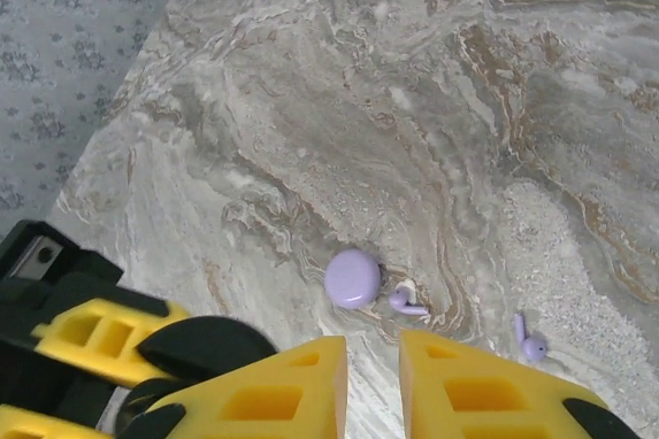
Tell the distance of the fingers tips to the small lavender earbud at pixel (533, 346). No need to be exact.
Answer:
approx. 252 millimetres
Along the gripper's pointing direction, would the round pale lavender case at pixel (351, 274) lie beyond a 120 millimetres advance?
Answer:
yes
Left or right: where is the round pale lavender case at pixel (351, 274) relative to the jaws?
Answer:
left
